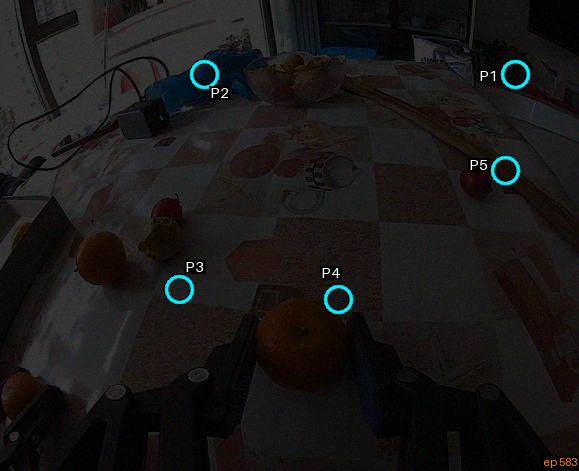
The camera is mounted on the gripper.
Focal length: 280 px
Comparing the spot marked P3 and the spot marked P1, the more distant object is the spot marked P1.
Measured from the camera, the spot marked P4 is 13.3 cm away.
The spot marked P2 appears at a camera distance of 33.1 cm.
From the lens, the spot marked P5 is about 17.2 cm away.
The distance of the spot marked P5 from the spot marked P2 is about 37.0 cm.
